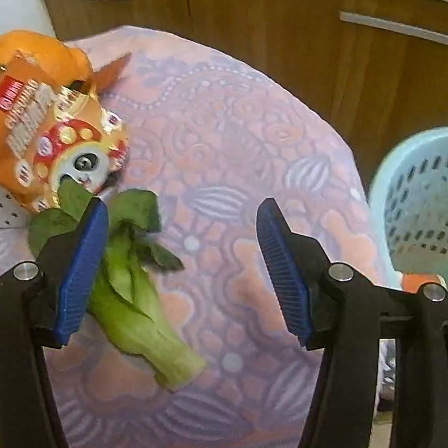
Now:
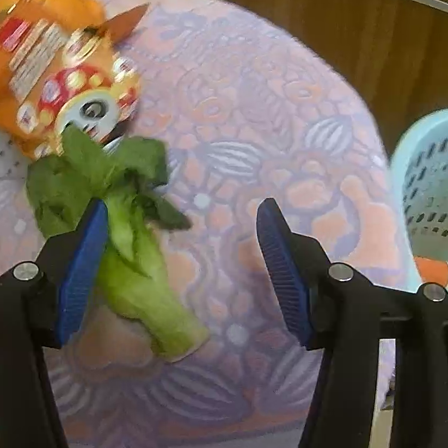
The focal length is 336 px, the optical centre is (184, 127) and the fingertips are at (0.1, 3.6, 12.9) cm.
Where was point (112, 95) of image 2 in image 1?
[102, 148]
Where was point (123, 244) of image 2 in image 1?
[122, 288]
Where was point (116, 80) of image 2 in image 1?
[105, 133]
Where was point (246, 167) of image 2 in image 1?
[232, 209]
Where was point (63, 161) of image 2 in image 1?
[62, 213]
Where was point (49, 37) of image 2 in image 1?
[42, 95]
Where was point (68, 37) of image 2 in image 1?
[58, 93]
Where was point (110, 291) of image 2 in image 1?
[113, 329]
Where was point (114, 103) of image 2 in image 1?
[104, 155]
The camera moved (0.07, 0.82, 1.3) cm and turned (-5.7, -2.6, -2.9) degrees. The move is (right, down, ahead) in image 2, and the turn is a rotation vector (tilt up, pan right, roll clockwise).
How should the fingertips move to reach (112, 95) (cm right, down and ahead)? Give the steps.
In image 1: (102, 148)
Lens distortion: small
Without the rotation = (102, 148) rotated by (5.7, 2.6, 2.9) degrees = (118, 111)
Parallax in y = 111 - 95 = 16 px
Pixels from centre = 111 - 127 = -16 px
Depth = (focal length * move down - pixels from centre * move ahead) / parallax = (336 * 0.82 - (-16) * 1.3) / 16 = (275.52 - (-20.8)) / 16 = 296.32 / 16 = 18.5 cm
Right of the camera = (x - centre x) * depth / focal length = (112 - 184) * 18.5 / 336 = -4.0 cm
Down from the camera = (y - centre y) * depth / focal length = (95 - 127) * 18.5 / 336 = -1.8 cm
From the fingertips = (right, down, depth) - fingertips = (-4.0, -1.8, 18.5) - (0.1, 3.6, 12.9) = (-4.1, -5.4, 5.6) cm
Between the fingers? no
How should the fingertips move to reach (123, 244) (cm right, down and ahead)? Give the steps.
In image 1: (122, 288)
Lens distortion: too large to triangulate
Estimated depth ≈ 12.9 cm
Right of the camera ≈ -2.5 cm
Down from the camera ≈ 4.8 cm
From the fingertips = (right, down, depth) - fingertips = (-2.5, 4.8, 12.9) - (0.1, 3.6, 12.9) = (-2.6, 1.2, 0.0) cm
Between the fingers? maybe
